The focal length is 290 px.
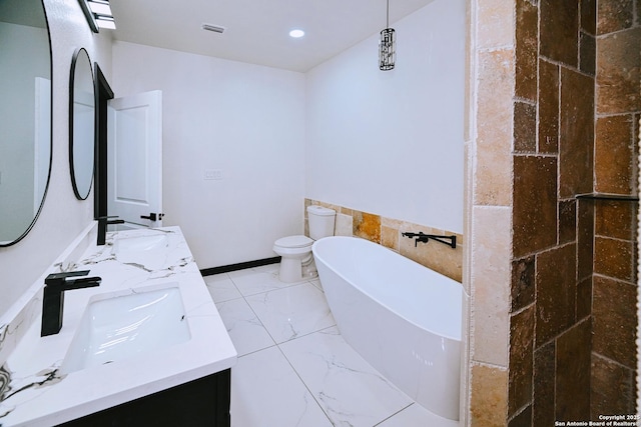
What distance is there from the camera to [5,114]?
2.72ft

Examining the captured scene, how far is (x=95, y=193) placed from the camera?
7.25 ft

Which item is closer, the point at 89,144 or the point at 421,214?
the point at 89,144

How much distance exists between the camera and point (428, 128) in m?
2.33

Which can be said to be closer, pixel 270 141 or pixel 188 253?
pixel 188 253

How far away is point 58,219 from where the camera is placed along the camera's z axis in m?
1.33

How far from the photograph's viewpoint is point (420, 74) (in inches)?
93.0

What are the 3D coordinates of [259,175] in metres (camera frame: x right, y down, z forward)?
(-0.80, -0.50, 3.85)

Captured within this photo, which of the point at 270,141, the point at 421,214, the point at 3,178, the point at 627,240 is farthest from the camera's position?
the point at 270,141

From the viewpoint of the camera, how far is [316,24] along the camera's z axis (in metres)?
2.62

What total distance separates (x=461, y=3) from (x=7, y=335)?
9.38ft

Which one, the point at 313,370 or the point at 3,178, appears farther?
the point at 313,370

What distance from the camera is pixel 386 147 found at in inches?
108

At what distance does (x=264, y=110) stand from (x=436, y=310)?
3.08 meters

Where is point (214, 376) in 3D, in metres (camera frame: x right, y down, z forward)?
(-0.28, 0.44, 0.78)

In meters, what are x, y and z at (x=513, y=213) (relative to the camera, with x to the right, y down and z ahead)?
(0.60, 0.00, 0.90)

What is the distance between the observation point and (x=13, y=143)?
0.88m

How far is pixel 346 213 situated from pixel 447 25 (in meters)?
1.94

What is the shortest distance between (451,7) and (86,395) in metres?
2.82

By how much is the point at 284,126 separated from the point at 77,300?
3.25 meters

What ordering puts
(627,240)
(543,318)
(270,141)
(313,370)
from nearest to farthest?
(543,318) → (627,240) → (313,370) → (270,141)

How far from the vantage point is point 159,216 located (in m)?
2.70

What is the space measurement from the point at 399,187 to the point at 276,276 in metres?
1.90
